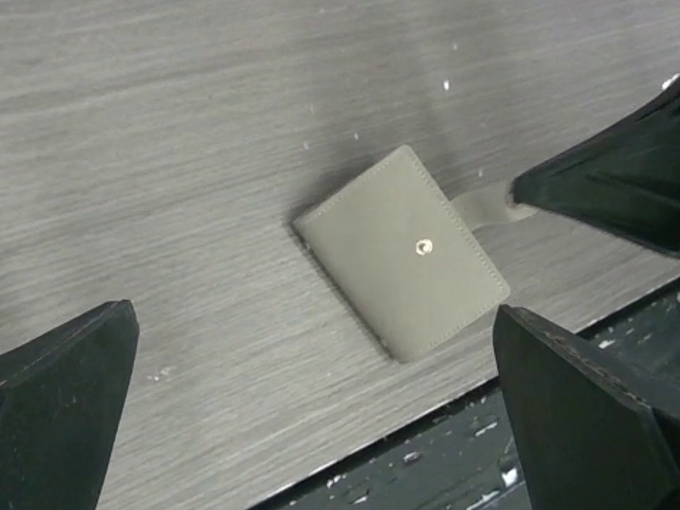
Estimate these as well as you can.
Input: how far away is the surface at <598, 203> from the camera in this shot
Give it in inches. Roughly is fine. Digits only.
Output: 11
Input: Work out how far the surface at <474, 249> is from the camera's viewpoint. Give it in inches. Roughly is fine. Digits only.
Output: 13
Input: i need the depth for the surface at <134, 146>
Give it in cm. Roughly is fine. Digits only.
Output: 31
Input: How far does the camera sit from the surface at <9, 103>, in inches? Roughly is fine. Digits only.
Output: 11
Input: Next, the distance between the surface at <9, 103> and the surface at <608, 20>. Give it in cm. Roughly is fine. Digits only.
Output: 43
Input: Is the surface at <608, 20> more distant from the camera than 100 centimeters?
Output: No
